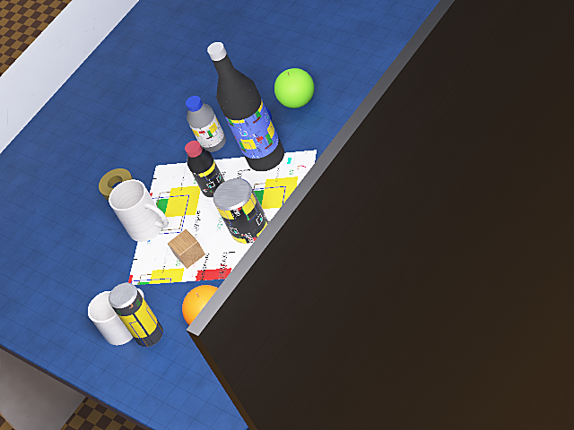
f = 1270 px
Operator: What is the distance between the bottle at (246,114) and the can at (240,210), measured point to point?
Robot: Estimated: 19cm.
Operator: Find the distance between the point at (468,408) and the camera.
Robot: 225cm.
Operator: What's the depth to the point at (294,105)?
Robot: It's about 250cm away.
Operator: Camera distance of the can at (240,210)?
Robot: Roughly 227cm.
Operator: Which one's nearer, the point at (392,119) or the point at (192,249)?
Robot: Closer: the point at (392,119)
